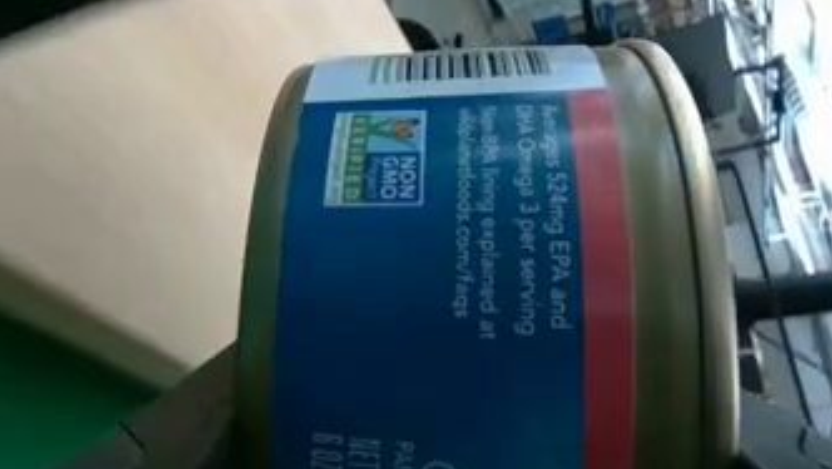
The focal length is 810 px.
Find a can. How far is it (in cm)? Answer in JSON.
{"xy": [487, 397], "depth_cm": 7.2}
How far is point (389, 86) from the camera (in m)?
0.089
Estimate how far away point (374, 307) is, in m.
0.074
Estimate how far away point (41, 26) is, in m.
0.068
